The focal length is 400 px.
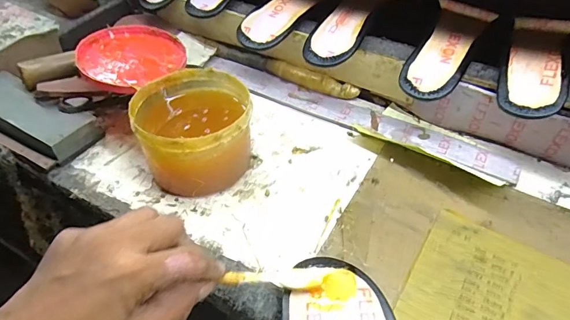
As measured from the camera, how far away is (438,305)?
338 mm

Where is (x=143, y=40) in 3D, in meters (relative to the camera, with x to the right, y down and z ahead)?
(-0.174, -0.147, 0.497)

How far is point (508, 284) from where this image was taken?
350 mm

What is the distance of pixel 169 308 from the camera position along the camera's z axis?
28.4 centimetres

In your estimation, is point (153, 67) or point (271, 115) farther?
point (271, 115)

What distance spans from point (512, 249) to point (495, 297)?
5.6cm

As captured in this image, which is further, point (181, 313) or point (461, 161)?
point (461, 161)

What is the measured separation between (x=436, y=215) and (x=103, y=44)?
42.4cm

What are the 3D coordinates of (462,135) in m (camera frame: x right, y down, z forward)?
(0.215, -0.030, 0.491)

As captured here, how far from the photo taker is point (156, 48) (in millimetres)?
485

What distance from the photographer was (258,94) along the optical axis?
542mm

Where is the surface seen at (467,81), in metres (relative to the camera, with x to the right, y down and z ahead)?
(0.200, -0.086, 0.442)

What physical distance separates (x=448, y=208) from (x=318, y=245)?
0.455 ft

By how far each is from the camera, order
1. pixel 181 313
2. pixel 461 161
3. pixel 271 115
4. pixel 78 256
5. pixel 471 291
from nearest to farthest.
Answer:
pixel 78 256 → pixel 181 313 → pixel 471 291 → pixel 461 161 → pixel 271 115

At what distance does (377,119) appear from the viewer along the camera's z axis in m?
0.51

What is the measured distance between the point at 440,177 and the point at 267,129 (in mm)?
210

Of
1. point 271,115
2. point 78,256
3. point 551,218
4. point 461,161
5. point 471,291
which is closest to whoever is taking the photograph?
point 78,256

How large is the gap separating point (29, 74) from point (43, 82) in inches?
0.67

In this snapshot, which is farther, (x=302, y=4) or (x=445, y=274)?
(x=302, y=4)

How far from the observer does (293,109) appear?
527mm

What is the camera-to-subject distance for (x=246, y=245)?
0.39 meters

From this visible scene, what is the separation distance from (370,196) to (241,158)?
0.14m

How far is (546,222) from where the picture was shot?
39.6 centimetres
